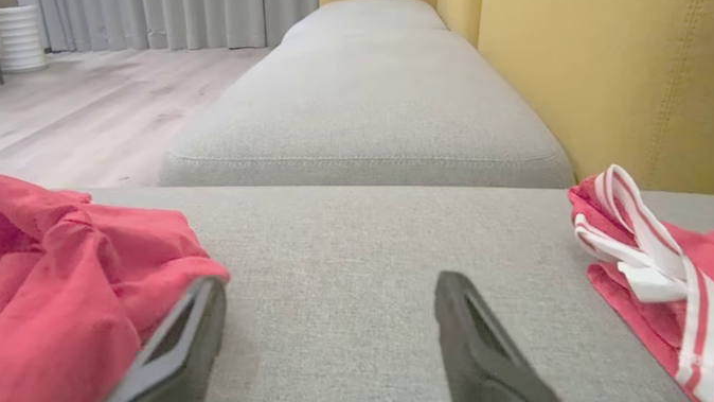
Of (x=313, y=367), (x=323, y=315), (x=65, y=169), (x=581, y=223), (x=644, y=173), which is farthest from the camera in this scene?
(x=65, y=169)

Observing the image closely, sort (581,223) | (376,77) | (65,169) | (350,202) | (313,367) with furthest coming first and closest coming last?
(65,169) > (376,77) > (350,202) > (581,223) > (313,367)

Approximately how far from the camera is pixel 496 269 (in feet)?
1.07

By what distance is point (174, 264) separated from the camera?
0.773 ft

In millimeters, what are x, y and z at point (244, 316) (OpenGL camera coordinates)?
(-62, -63, -277)

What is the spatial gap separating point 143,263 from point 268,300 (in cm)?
8.1

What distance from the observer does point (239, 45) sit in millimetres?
3891

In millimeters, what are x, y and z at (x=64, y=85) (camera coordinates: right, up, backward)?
(-1615, 638, -2832)

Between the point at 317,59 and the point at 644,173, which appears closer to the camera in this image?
the point at 644,173

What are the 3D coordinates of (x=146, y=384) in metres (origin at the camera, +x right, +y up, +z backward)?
(-0.032, -0.028, -0.075)

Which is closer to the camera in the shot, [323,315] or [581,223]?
[323,315]

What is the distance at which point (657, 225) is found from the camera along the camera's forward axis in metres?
0.28

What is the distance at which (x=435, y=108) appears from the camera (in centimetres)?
76.4

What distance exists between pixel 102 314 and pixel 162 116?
7.129ft

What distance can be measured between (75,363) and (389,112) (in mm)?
616

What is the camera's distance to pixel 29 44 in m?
3.20

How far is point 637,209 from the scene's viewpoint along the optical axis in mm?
303

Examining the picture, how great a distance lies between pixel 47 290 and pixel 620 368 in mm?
257

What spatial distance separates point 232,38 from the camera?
387.4cm

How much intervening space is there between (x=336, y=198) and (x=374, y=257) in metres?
0.12

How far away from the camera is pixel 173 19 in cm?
380.8

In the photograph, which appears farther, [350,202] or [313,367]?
[350,202]

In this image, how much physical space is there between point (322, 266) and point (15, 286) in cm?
17.2
